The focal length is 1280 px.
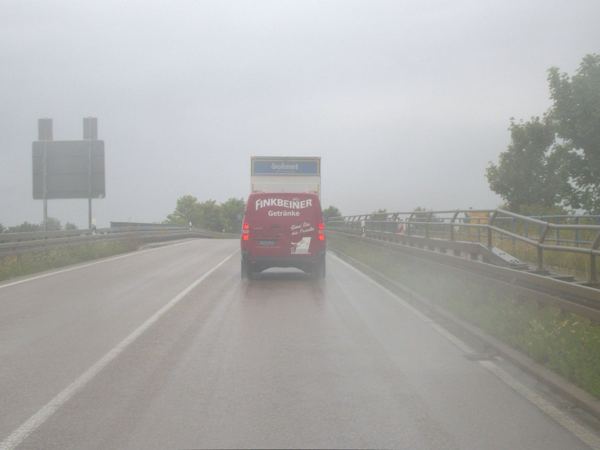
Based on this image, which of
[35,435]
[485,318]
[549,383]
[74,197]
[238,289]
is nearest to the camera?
[35,435]

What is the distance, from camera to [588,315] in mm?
12573

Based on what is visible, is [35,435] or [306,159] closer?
[35,435]

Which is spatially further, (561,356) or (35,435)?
(561,356)

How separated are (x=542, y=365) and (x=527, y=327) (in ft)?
5.76

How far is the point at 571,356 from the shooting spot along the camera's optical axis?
1156 cm

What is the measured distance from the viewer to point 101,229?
45136 millimetres

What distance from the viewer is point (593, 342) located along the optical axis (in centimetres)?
1167

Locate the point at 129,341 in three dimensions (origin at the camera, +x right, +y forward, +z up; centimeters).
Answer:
(-192, 1444, -130)

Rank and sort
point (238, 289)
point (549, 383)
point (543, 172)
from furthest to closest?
1. point (543, 172)
2. point (238, 289)
3. point (549, 383)

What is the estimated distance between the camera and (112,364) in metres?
12.3

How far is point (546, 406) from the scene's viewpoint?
1002cm

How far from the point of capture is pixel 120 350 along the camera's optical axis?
13628 mm

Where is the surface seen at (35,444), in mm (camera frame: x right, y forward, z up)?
(-1668, 8094, -1381)

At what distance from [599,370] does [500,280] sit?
274 inches

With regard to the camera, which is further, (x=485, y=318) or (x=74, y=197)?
(x=74, y=197)

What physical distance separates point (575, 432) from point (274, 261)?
18.3 m

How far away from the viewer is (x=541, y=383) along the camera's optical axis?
1116 cm

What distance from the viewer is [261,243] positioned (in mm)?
26959

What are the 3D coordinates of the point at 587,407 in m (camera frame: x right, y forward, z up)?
(2.14, 9.63, -1.35)

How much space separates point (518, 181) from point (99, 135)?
1937 cm

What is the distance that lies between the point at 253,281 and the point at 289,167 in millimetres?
19862

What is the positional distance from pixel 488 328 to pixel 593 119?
23.9m
